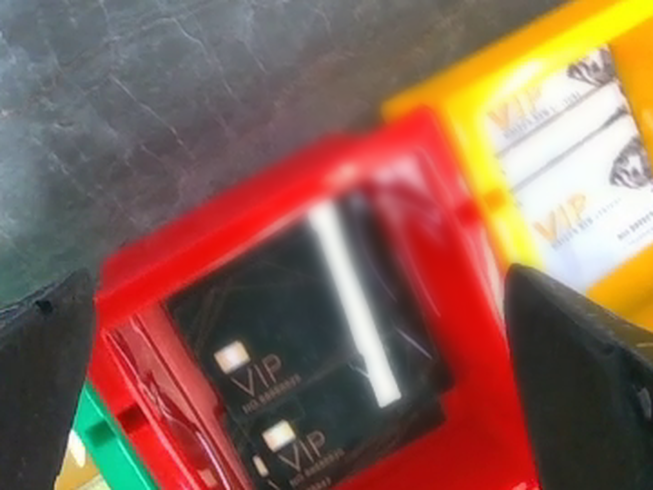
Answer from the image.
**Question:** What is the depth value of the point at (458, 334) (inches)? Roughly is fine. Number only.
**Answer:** 11

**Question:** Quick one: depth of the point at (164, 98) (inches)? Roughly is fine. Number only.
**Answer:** 10

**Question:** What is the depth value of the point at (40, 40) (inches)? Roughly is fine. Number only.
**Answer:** 9

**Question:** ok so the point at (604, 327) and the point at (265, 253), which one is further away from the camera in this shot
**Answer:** point at (265, 253)

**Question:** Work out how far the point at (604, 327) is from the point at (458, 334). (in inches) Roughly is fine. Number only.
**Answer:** 7

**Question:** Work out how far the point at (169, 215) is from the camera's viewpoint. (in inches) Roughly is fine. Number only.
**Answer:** 10

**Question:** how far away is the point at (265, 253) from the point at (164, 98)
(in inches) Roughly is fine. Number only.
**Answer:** 3

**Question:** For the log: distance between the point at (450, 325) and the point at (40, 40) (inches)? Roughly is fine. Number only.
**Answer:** 7

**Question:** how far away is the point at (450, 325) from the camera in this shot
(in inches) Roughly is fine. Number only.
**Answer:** 11

